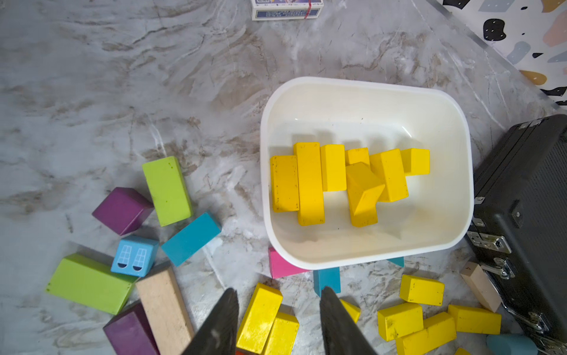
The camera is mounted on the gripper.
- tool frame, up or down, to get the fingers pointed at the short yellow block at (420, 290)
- Down
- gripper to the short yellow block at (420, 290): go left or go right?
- Right
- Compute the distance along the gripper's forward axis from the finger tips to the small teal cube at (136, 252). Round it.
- 7 cm
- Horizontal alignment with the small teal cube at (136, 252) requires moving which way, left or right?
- Left
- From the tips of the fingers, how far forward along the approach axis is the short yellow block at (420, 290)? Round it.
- 11 cm
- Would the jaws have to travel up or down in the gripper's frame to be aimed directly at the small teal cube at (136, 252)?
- Down
